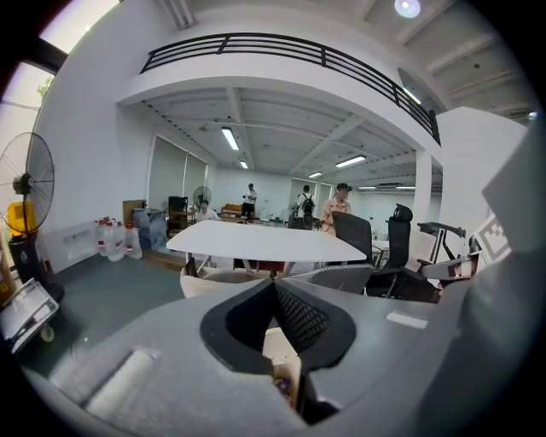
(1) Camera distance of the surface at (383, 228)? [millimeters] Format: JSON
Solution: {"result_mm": 4530}
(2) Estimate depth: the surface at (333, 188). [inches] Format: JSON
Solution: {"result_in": 207.0}
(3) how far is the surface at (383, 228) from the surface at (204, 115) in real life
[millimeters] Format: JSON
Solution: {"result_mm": 7263}
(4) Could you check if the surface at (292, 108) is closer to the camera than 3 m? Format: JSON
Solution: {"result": true}
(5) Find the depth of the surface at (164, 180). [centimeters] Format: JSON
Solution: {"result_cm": 284.1}
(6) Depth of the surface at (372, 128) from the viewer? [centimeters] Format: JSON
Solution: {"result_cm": 183.7}
